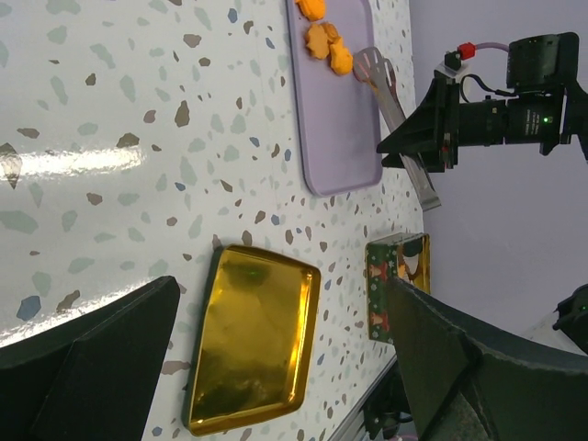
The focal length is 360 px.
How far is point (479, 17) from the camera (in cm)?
71.6
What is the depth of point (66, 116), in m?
0.24
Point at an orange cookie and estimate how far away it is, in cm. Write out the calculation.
Position in the image: (317, 40)
Opposite edges: (315, 24), (318, 58)
Apparent size = √((318 − 315)² + (58 − 24)²) = 34 px
Actual size ≈ 4.3 cm
Depth = focal length × actual size / apparent size = 360 × 4.3 / 34 = 45.5 cm
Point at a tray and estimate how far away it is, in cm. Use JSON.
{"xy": [252, 357], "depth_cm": 38.5}
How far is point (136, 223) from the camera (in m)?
0.28
